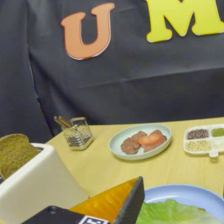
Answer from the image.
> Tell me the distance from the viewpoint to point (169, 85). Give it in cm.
approximately 74.5 centimeters
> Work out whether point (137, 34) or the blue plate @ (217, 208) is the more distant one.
point (137, 34)
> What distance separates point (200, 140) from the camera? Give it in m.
approximately 0.453 meters
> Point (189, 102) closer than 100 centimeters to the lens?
yep
